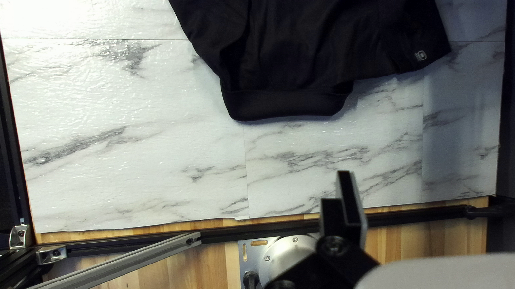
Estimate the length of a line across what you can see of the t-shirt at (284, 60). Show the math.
Physical size ≈ 36.1 cm
Endpoints: (204, 60), (435, 60)
Apparent size = 435 - 204 = 231 px
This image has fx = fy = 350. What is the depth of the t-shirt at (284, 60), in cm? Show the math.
Distance = focal length · physical size / apparent size = 350 · 36.1 / 231 = 54.7 cm
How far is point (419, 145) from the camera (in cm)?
60.2
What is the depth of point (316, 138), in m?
0.561
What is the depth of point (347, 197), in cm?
12.0
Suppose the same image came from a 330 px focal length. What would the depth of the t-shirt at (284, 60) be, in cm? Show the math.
Distance = focal length · physical size / apparent size = 330 · 36.1 / 231 = 51.6 cm
